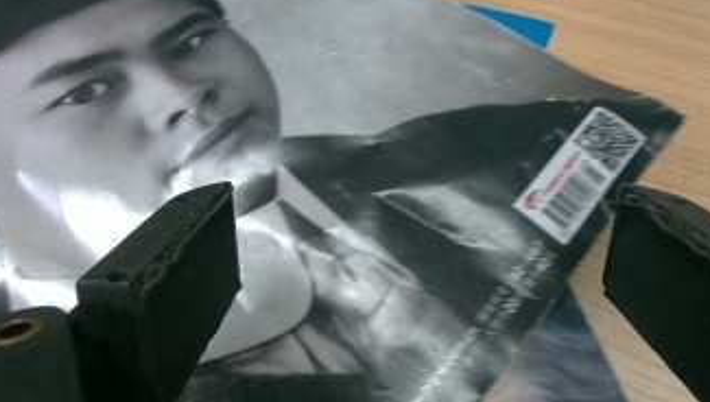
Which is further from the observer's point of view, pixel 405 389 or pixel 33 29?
pixel 33 29

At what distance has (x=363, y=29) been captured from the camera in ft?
0.482

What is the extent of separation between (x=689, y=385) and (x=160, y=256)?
0.081m

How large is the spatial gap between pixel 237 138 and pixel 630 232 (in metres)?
0.099

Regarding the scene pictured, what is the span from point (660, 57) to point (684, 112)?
0.095 ft

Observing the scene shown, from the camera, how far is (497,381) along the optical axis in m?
0.095

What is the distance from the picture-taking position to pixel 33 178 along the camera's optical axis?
13.4 cm

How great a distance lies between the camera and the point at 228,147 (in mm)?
133

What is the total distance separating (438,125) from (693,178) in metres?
0.104

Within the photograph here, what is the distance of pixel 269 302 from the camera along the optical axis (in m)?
0.093

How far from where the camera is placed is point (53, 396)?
5.5 cm

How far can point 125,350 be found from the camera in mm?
67

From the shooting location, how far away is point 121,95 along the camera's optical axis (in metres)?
0.143

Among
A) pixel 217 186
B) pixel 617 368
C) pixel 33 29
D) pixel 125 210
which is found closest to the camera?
pixel 217 186

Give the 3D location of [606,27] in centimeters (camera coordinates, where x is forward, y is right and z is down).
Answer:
(20.0, 11.1, -7.7)

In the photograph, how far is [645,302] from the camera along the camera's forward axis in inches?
3.04

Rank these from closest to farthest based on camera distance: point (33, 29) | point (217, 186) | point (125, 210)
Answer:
point (217, 186) → point (125, 210) → point (33, 29)

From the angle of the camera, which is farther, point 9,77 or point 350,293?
point 9,77

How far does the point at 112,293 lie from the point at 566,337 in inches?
3.35

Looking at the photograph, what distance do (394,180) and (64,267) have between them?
0.078 meters

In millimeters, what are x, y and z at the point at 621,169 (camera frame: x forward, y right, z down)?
(112, 65, -8)

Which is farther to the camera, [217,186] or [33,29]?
[33,29]

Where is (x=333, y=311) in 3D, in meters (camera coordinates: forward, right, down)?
(0.107, -0.005, 0.024)
